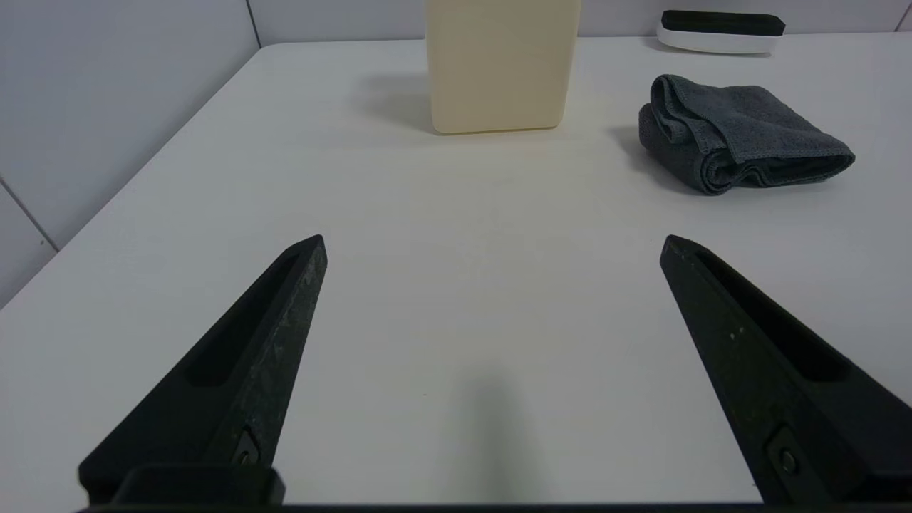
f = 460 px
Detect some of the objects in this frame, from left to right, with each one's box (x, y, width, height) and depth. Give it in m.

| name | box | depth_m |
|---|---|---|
| dark gray folded towel | [639, 75, 216, 120] | 0.290 |
| black and white eraser | [657, 10, 128, 43] | 0.513 |

